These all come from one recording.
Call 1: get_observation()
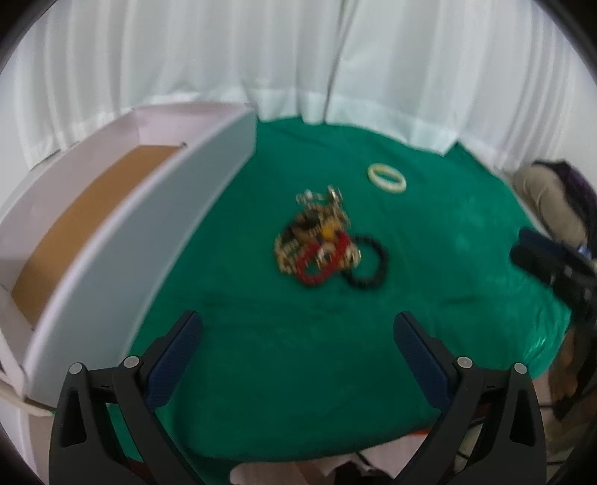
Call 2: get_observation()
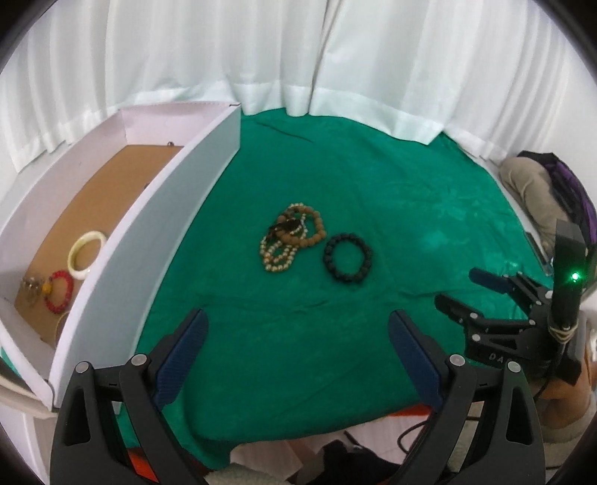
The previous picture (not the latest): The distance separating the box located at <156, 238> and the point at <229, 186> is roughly 6.3 inches.
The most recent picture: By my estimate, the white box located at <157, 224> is 7.9 inches from the camera.
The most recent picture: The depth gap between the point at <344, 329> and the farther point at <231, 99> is 12.7 inches.
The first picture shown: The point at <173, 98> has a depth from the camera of 19.3 inches.
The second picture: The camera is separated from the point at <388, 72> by 18.9 inches.
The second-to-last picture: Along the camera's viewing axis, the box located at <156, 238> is 7.2 inches out.
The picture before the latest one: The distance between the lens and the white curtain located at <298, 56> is 18.1 inches.
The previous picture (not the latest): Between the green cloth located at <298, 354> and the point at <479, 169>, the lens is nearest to the green cloth located at <298, 354>.
